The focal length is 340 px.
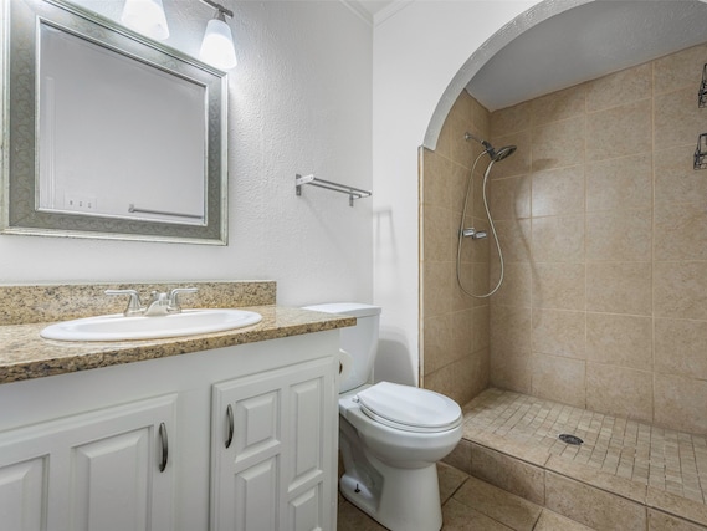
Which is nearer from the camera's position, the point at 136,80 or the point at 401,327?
the point at 136,80

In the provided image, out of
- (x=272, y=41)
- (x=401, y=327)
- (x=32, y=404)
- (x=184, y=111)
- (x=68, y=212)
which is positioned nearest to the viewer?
(x=32, y=404)

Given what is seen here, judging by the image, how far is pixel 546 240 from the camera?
238 cm

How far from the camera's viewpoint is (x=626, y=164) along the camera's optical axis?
2.08 metres

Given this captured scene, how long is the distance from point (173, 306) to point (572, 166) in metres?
2.49

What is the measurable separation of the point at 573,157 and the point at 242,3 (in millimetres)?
2144

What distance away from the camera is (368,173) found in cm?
207

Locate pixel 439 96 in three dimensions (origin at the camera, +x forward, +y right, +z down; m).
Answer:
(1.81, 0.46, -0.90)

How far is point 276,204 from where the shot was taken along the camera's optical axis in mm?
1598

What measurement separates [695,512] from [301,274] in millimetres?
1793

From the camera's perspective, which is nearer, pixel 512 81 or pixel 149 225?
pixel 149 225

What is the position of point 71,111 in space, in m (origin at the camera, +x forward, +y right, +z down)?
(1.08, -0.89, -0.48)

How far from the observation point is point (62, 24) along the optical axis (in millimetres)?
1060

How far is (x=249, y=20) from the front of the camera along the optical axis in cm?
151

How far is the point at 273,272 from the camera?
1.59 meters

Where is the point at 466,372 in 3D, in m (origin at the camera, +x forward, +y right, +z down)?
(2.29, 0.76, 0.72)

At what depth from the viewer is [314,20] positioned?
179cm

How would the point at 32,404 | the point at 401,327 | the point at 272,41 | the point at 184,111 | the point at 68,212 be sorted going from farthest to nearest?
the point at 401,327 > the point at 272,41 > the point at 184,111 > the point at 68,212 > the point at 32,404

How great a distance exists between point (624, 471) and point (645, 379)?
29.9 inches

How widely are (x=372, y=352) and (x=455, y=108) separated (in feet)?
5.37

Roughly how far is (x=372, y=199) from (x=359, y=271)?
455 mm

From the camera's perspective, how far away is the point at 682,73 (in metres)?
1.91

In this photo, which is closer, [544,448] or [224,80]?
[224,80]
